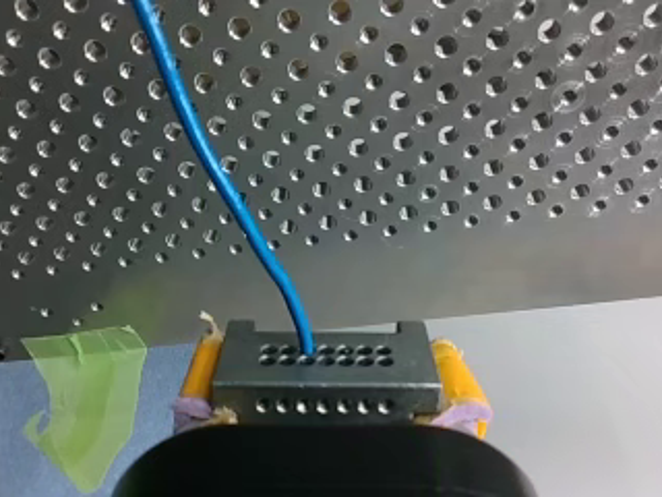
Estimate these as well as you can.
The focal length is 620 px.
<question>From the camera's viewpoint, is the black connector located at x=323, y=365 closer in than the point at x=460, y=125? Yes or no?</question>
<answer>yes</answer>
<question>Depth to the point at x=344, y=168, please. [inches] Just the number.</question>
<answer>11.5</answer>
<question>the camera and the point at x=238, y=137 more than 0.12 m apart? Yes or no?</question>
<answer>yes</answer>
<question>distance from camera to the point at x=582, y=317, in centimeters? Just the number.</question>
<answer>47.7</answer>
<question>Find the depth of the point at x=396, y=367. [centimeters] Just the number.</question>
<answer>11.5</answer>
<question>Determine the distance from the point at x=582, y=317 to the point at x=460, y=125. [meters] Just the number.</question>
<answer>0.264</answer>
